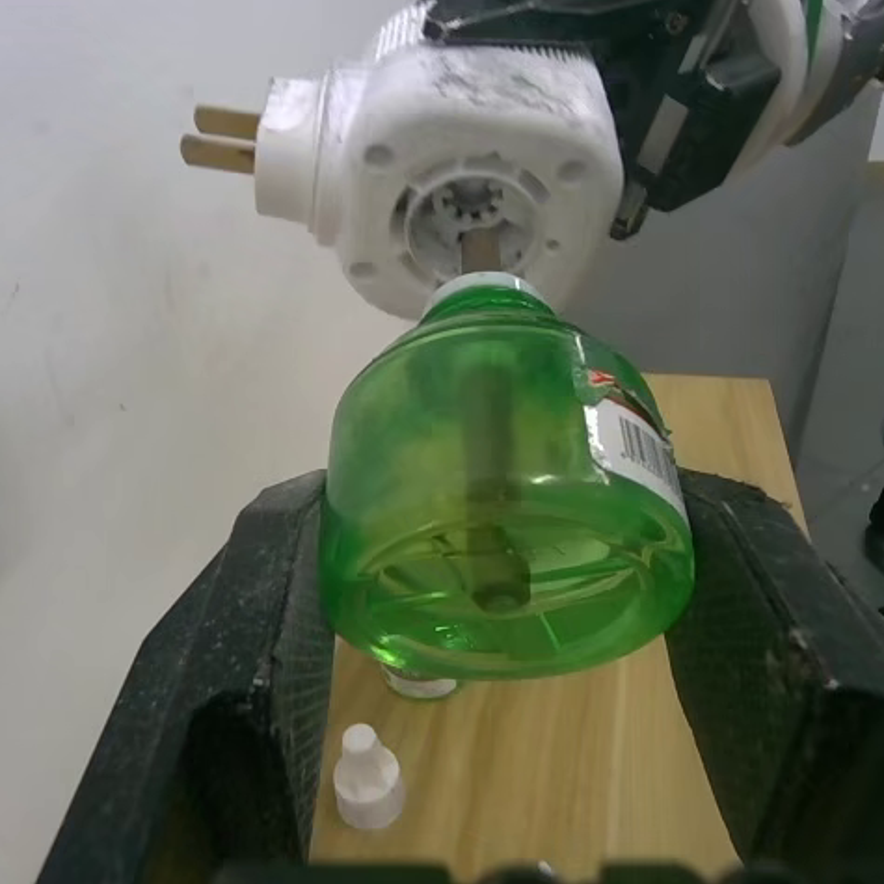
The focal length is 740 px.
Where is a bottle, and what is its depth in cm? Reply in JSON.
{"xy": [508, 538], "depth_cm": 7.5}
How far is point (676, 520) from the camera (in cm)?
7.6
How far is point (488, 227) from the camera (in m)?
0.14
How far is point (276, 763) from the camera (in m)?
0.06
